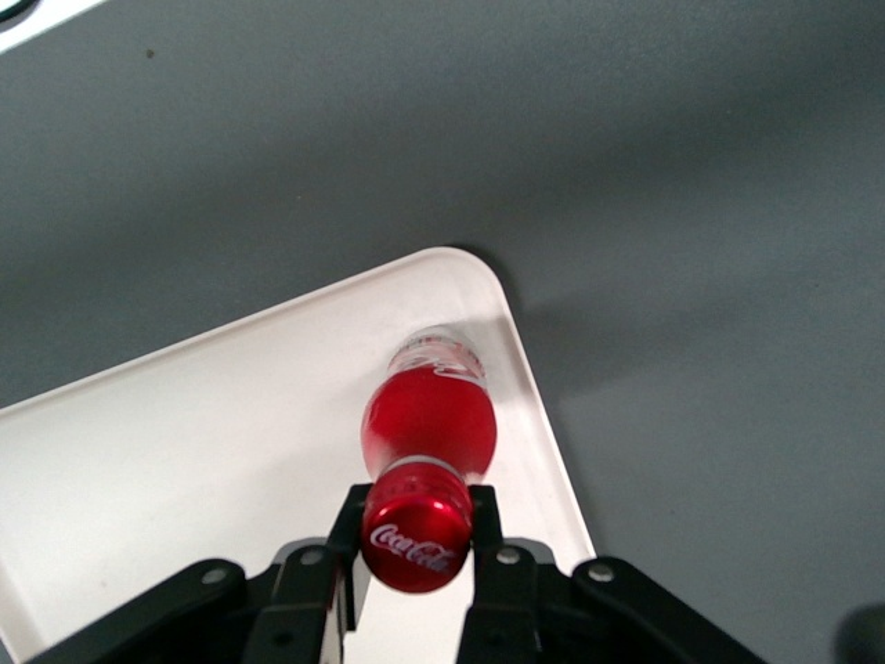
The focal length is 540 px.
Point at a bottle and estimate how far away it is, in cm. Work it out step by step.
Location: (429, 432)
Edge pixels: (365, 459), (490, 459)
Size in pixels = 490 - 365 = 125 px
Physical size ≈ 4.2 cm
Distance from the camera = focal length · physical size / size in pixels = 540 · 4.2 / 125 = 18.1 cm
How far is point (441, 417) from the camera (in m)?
0.175
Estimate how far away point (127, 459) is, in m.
0.321
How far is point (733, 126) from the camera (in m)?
0.277
